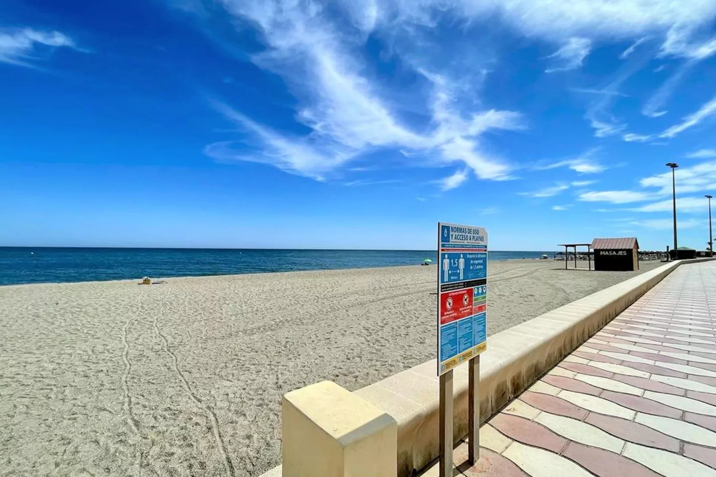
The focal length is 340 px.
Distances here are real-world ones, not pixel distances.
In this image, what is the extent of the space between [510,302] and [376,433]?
10246mm

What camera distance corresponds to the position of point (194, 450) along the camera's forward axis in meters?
2.89

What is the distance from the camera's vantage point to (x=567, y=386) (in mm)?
3207

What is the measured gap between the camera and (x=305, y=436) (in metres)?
1.39

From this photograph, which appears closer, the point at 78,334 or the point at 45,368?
the point at 45,368

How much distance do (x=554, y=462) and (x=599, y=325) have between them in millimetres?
4281

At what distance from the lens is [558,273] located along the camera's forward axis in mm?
22016

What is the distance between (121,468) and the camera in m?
2.69

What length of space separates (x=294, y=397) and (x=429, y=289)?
12.7 meters

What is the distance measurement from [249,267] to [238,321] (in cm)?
3187

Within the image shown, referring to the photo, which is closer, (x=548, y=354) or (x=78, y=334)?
(x=548, y=354)

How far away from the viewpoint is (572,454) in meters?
2.16

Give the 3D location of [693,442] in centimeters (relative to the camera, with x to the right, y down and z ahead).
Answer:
(226, 138, 229)

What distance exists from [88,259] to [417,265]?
178ft

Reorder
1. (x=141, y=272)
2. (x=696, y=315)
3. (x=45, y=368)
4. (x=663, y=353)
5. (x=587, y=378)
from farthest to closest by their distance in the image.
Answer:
1. (x=141, y=272)
2. (x=696, y=315)
3. (x=45, y=368)
4. (x=663, y=353)
5. (x=587, y=378)

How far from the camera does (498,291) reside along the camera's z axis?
1291 centimetres

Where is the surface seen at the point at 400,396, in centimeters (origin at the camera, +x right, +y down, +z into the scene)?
(27, 100, 216)

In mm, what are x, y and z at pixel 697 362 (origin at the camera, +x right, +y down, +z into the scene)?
(3949, 1444, 3939)

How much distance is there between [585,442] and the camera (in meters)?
2.30

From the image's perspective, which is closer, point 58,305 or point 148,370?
point 148,370

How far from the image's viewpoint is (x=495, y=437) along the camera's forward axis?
2367 millimetres

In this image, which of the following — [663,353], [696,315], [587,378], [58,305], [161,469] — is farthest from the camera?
[58,305]

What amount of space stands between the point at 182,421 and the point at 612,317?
23.1ft
